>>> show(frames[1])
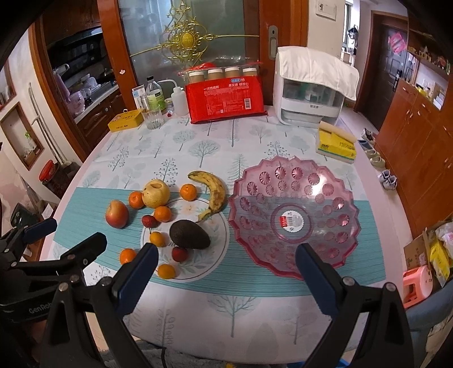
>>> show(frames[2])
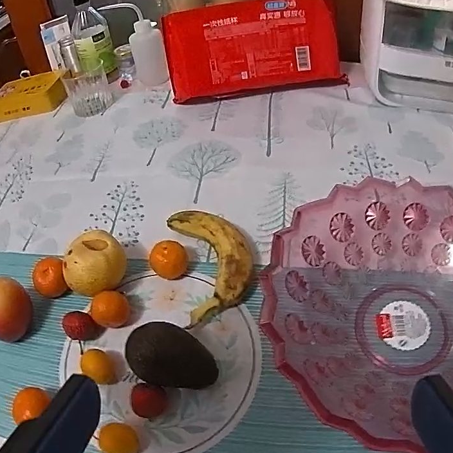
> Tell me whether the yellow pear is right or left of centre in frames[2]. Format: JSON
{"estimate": "left"}
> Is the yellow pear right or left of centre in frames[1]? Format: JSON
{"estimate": "left"}
